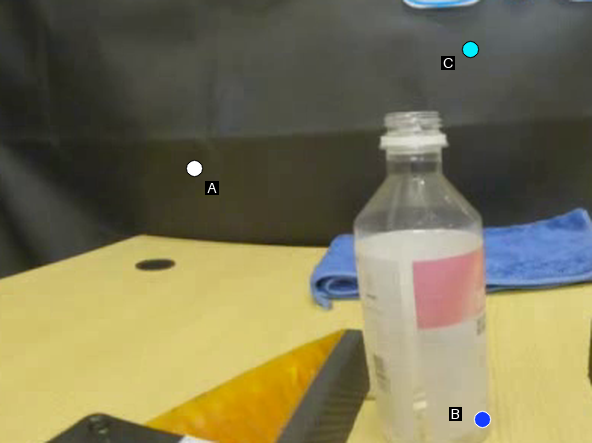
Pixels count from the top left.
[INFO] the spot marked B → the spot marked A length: 62.1 cm
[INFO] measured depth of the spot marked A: 76.2 cm
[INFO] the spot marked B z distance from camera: 24.1 cm
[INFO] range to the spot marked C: 57.0 cm
